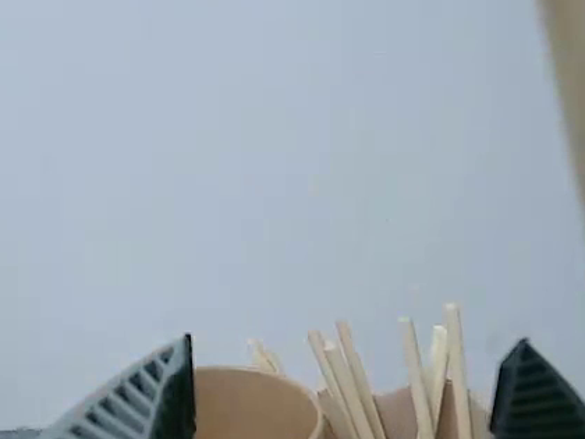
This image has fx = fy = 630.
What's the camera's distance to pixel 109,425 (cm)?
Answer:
9.4 centimeters
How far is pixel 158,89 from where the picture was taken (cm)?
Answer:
49.7 centimeters
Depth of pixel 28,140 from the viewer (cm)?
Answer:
51.0 centimeters
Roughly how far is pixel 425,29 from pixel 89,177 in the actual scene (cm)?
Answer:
28.7 centimeters
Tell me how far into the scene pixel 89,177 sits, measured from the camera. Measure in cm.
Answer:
51.0 centimeters
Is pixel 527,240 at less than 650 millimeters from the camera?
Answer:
yep
